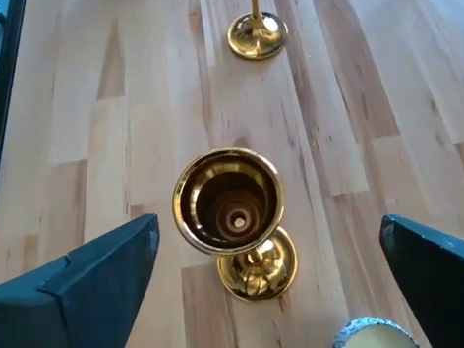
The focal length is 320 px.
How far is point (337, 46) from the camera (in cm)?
34.7
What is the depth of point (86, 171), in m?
0.318
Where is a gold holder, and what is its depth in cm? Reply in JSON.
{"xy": [227, 196], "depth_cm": 11.0}
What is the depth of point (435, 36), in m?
0.342
